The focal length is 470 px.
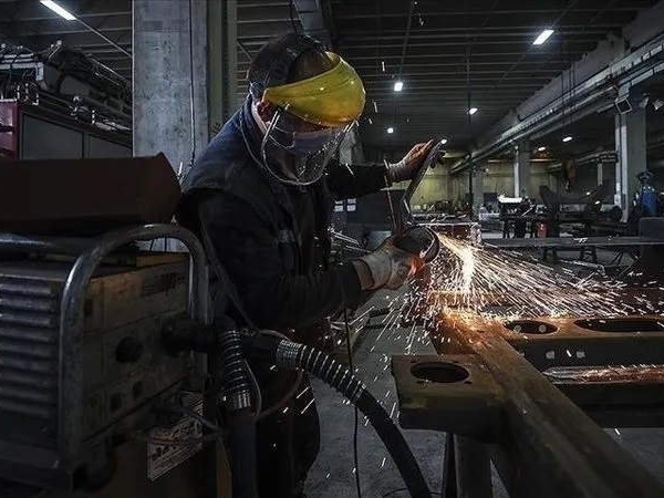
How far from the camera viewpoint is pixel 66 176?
977 millimetres

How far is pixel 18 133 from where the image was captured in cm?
444

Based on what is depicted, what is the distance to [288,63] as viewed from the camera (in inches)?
59.0

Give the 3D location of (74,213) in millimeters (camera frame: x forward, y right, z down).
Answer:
(973, -516, -72)

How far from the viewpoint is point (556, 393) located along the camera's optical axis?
900 mm

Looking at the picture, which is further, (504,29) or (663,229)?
(504,29)

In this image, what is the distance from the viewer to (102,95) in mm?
6323

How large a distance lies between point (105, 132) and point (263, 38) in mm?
2759

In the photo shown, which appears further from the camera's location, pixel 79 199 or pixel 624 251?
pixel 624 251

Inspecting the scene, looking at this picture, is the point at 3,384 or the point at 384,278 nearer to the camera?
the point at 3,384

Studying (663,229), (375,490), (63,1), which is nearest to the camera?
(375,490)

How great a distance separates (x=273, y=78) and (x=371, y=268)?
0.69 m

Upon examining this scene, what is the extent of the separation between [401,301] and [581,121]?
425 inches

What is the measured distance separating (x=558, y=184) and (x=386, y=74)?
21.4 m

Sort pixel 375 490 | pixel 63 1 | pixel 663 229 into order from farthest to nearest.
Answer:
pixel 63 1 → pixel 663 229 → pixel 375 490

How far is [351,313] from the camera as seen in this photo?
3552 mm

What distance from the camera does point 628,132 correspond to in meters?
10.3

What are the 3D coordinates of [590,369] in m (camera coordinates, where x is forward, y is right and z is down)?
(1.95, 1.09, 0.50)

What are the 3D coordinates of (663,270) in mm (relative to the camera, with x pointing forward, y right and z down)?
(3143, 2262, 147)

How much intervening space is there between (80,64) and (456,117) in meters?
12.2

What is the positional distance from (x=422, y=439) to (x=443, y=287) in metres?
0.98

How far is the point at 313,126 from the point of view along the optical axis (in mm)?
1522

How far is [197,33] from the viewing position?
3425 millimetres
